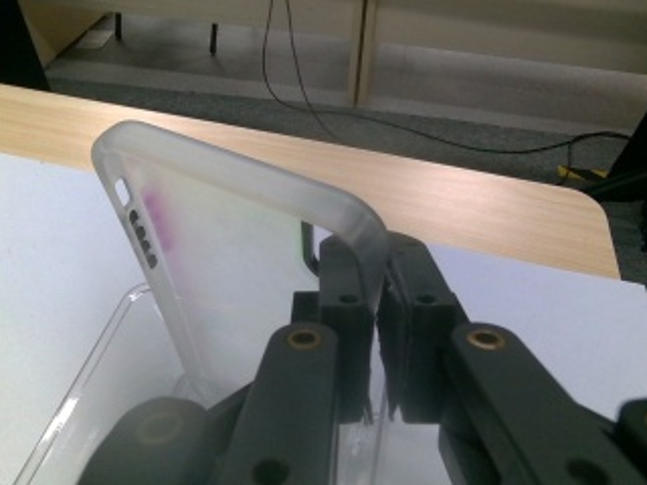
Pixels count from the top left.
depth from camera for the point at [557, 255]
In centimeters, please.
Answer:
30.0 cm
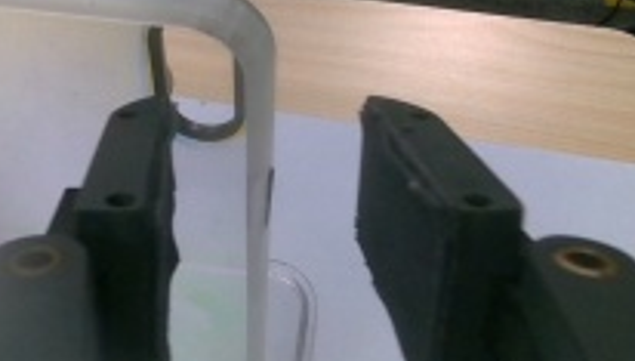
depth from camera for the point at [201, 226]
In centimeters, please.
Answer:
14.2 cm
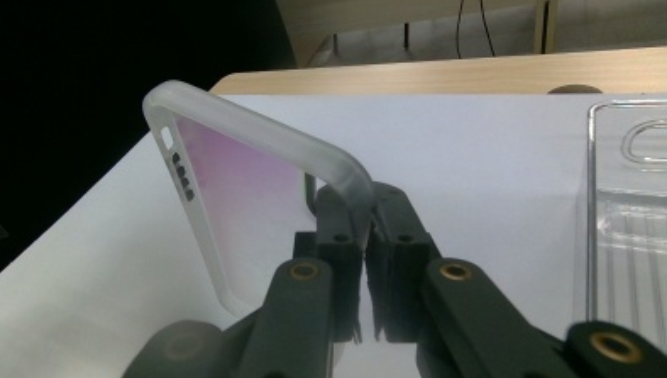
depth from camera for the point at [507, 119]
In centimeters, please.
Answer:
33.3 cm
